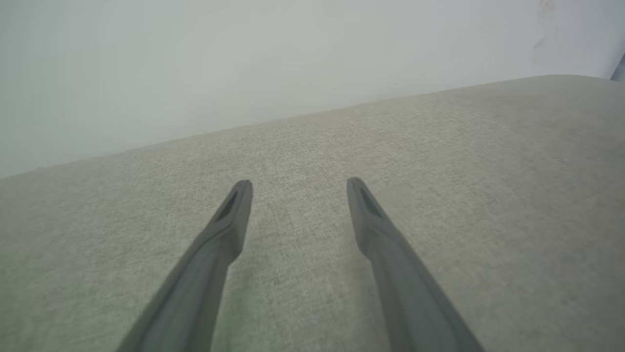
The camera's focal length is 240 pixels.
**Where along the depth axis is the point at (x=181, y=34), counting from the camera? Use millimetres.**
359 millimetres

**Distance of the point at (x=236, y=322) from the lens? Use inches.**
4.1 inches

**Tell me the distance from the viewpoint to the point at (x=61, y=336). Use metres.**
0.100 metres

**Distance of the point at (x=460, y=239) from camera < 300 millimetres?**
yes

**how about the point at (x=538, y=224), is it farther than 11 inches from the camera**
no

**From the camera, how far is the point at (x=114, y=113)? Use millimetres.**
383 millimetres

